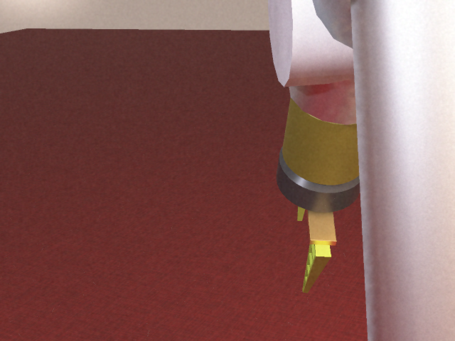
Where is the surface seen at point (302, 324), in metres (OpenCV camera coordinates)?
(0.125, 0.256, 1.179)

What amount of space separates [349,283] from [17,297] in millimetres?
619

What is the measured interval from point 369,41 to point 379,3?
0.015 m

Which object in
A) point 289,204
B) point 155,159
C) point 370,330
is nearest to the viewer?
point 370,330

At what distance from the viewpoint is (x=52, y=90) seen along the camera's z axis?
10.759 feet

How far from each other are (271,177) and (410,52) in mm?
1652

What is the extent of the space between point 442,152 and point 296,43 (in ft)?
0.601

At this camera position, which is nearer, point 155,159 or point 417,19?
point 417,19

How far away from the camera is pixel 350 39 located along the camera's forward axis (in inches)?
16.37

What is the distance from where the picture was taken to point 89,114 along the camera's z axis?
109.13 inches

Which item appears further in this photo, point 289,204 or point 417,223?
point 289,204

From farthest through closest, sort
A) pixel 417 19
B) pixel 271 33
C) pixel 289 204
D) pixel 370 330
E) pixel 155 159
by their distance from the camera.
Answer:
pixel 155 159, pixel 289 204, pixel 271 33, pixel 370 330, pixel 417 19

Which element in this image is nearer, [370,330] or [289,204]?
[370,330]

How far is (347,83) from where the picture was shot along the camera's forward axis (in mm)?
467

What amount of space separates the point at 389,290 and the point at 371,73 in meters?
0.086

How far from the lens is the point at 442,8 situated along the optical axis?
25.4 cm

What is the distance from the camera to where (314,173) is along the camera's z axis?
1.756ft

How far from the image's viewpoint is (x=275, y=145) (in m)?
2.205

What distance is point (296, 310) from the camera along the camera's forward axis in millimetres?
1223

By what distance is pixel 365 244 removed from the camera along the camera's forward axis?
29.7 cm

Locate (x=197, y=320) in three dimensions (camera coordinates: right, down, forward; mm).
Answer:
(-52, 257, 1209)

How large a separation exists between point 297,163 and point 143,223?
3.748ft

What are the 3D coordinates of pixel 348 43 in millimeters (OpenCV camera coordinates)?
(72, -76, 425)
